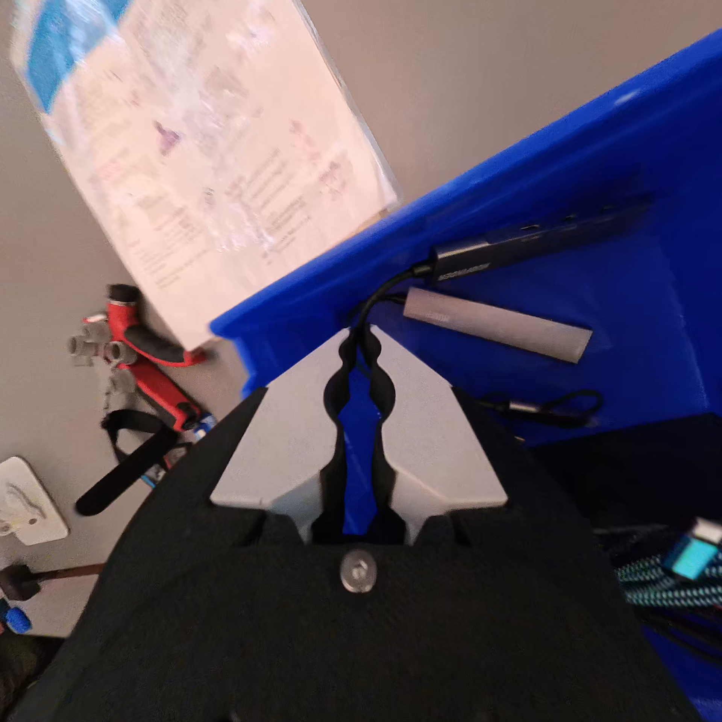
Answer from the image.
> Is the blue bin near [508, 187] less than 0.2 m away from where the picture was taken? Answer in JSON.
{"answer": true}
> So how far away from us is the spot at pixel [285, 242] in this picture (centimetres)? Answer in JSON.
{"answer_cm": 22.3}
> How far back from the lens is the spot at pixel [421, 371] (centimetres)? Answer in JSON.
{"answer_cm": 10.2}
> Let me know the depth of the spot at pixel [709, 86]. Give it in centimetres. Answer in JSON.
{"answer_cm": 7.9}
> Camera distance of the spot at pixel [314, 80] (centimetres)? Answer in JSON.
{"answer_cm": 18.7}
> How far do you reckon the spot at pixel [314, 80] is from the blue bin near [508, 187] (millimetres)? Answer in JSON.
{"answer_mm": 164}
